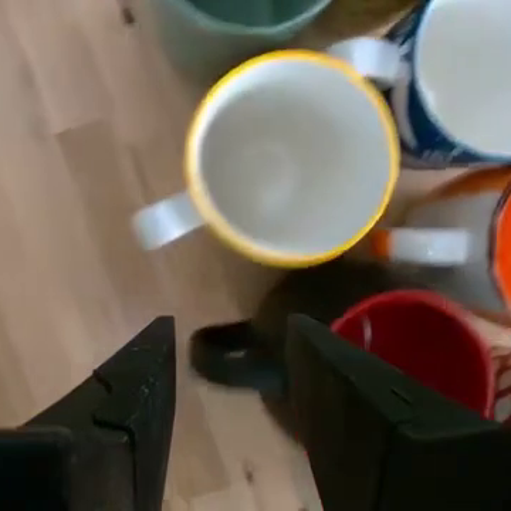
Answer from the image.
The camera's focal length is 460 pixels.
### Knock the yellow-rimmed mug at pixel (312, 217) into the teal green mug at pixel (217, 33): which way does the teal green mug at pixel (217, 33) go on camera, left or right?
left

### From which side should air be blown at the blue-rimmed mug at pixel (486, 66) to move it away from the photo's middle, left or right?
left

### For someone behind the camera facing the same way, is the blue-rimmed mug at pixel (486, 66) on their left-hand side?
no

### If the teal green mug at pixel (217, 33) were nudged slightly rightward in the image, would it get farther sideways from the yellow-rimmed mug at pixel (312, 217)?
no

